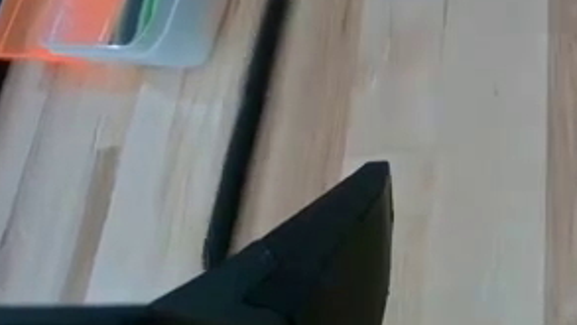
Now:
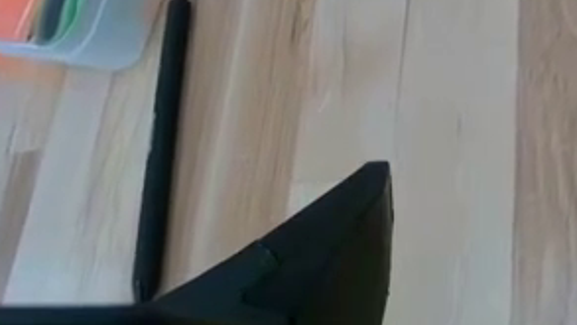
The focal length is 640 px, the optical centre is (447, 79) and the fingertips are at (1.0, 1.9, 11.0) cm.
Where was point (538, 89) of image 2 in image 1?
[567, 56]
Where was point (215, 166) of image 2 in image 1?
[276, 153]
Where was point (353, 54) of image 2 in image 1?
[398, 38]
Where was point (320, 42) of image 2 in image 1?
[368, 29]
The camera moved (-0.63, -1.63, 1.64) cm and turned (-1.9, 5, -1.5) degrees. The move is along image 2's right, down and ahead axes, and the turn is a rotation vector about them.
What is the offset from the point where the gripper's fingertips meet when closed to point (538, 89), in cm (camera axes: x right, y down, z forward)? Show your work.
Match in image 1: (567, 56)
Lens distortion: small
Corrected for the turn = (567, 56) rotated by (1.9, -5, 1.5) degrees = (511, 38)
Parallax in y = 38 - 89 = -51 px
Pixels from centre = 38 - 79 = -41 px
Depth = (focal length * move down - pixels from centre * move ahead) / parallax = (640 * (-1.63) - (-41) * 1.64) / (-51) = (-1043.2 - (-67.24)) / (-51) = -975.96 / (-51) = 19.1 cm
Right of the camera = (x - centre x) * depth / focal length = (538 - 447) * 19.1 / 640 = 2.7 cm
Down from the camera = (y - centre y) * depth / focal length = (89 - 79) * 19.1 / 640 = 0.3 cm
From the fingertips = (right, down, depth) - fingertips = (2.7, 0.3, 19.1) - (1.0, 1.9, 11.0) = (1.7, -1.6, 8.1) cm
Between the fingers? no
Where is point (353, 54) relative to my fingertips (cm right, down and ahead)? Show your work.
Match in image 1: (398, 38)
Lens distortion: small
Corrected for the turn = (398, 38) rotated by (1.9, -5, 1.5) degrees = (342, 14)
Parallax in y = 14 - 54 = -40 px
Pixels from centre = 14 - 79 = -65 px
Depth = (focal length * move down - pixels from centre * move ahead) / parallax = (640 * (-1.63) - (-65) * 1.64) / (-40) = (-1043.2 - (-106.6)) / (-40) = -936.6 / (-40) = 23.4 cm
Right of the camera = (x - centre x) * depth / focal length = (353 - 447) * 23.4 / 640 = -3.4 cm
Down from the camera = (y - centre y) * depth / focal length = (54 - 79) * 23.4 / 640 = -0.9 cm
From the fingertips = (right, down, depth) - fingertips = (-3.4, -0.9, 23.4) - (1.0, 1.9, 11.0) = (-4.4, -2.8, 12.4) cm
Between the fingers? no
